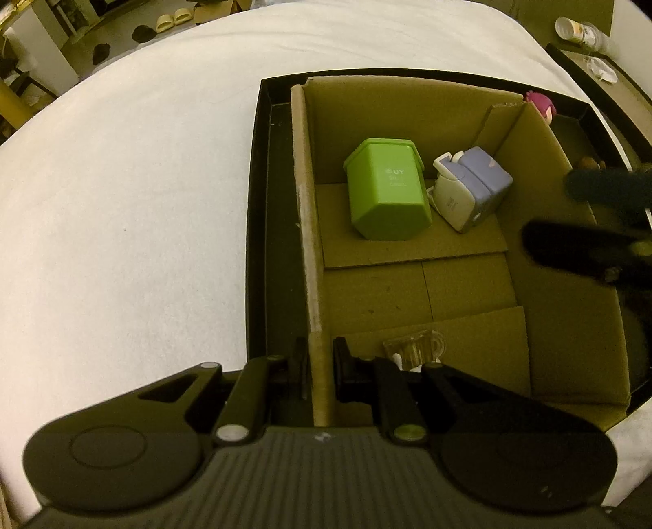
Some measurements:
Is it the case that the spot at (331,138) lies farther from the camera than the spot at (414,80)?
Yes
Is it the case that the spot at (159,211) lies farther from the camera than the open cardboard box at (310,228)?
Yes
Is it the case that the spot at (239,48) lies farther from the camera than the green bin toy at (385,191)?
Yes
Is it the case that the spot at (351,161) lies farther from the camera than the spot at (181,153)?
No
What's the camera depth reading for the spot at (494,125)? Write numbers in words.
Sixteen centimetres
